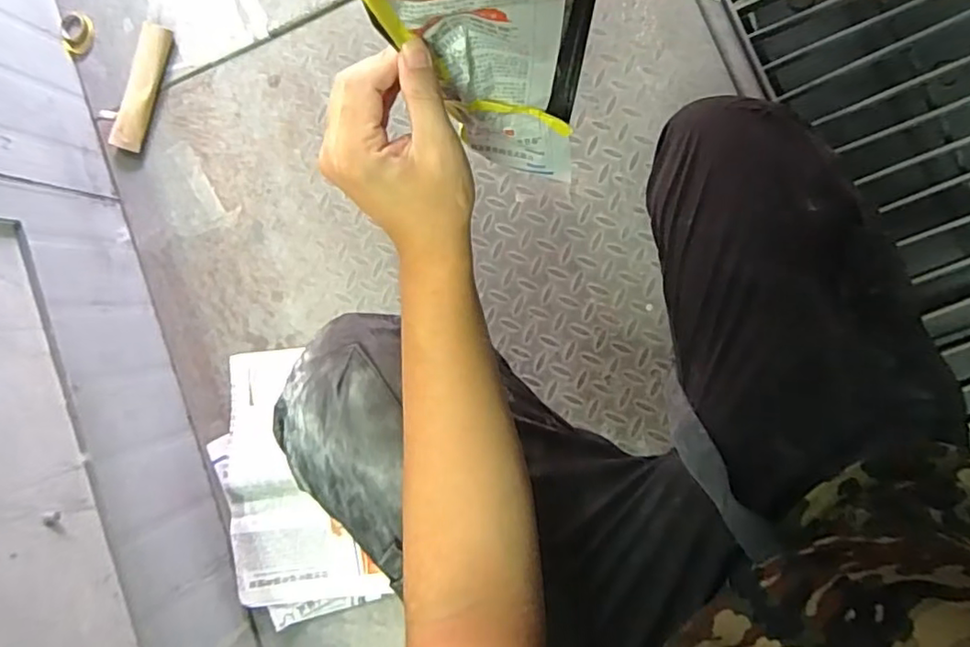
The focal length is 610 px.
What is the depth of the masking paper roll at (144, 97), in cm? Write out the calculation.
Opposite edges: (160, 24), (122, 154)
Actual span ≈ 19.9 cm
Span in the image = √((160 − 122)² + (154 − 24)²) = 135 px
Depth = focal length × actual span / span in the image = 610 × 19.9 / 135 = 89.9 cm
